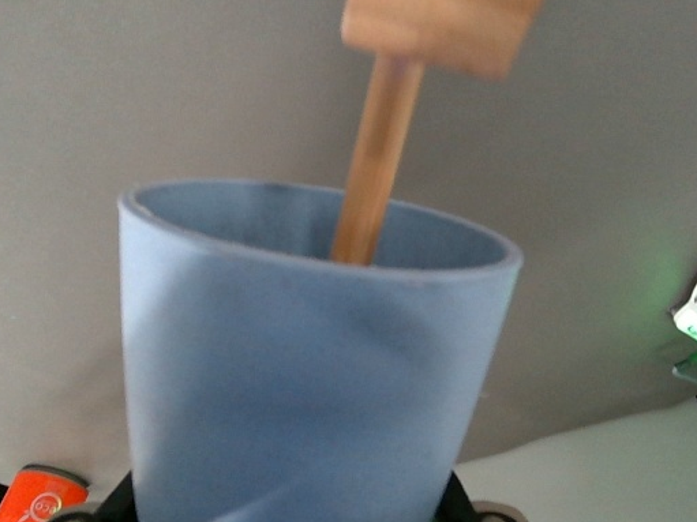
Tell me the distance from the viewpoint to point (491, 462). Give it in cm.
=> 90.8 centimeters
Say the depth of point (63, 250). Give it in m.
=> 0.646 meters
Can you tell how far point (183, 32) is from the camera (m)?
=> 0.434 meters
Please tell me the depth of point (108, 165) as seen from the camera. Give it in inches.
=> 21.3 inches
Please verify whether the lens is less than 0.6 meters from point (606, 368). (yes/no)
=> no
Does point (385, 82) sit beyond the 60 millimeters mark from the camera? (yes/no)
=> yes
